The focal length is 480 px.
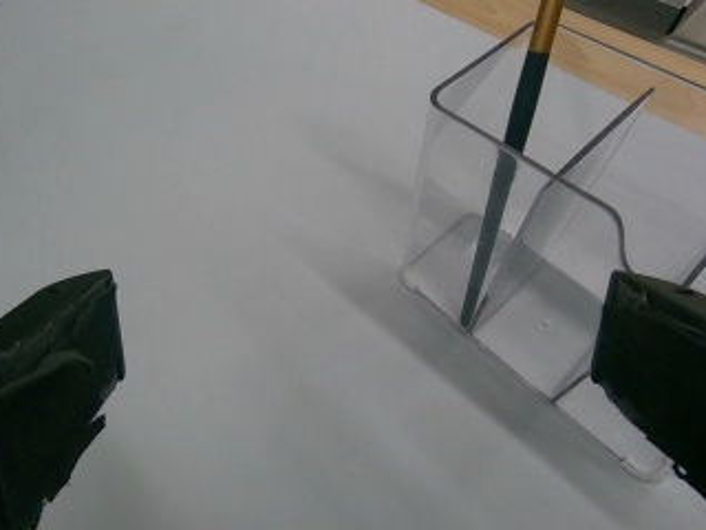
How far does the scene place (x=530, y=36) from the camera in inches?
6.43

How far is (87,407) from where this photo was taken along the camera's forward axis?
0.236 ft

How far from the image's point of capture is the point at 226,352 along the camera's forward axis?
0.21 metres

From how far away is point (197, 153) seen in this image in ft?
0.89

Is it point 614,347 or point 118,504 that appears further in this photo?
point 118,504

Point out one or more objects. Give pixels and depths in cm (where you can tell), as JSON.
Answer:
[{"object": "clear plastic holder", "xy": [528, 274]}, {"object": "dark pencil", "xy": [504, 199], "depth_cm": 14.5}]

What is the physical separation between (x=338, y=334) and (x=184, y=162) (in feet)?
0.45

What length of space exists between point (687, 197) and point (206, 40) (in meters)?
0.31

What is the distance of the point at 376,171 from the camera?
266 millimetres

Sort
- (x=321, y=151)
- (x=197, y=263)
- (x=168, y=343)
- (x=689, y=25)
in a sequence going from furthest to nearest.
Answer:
1. (x=689, y=25)
2. (x=321, y=151)
3. (x=197, y=263)
4. (x=168, y=343)

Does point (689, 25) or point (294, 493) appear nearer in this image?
point (294, 493)

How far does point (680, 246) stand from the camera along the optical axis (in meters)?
0.24

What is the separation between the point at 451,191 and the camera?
16.2 centimetres

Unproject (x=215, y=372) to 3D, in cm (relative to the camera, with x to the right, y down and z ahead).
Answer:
(-5.9, 4.6, 20.1)

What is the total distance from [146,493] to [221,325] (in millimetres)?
73

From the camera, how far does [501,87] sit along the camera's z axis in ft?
0.57

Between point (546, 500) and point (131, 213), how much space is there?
0.23m

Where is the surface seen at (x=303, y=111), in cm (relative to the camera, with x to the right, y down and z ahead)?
(-3.1, -9.4, 29.2)
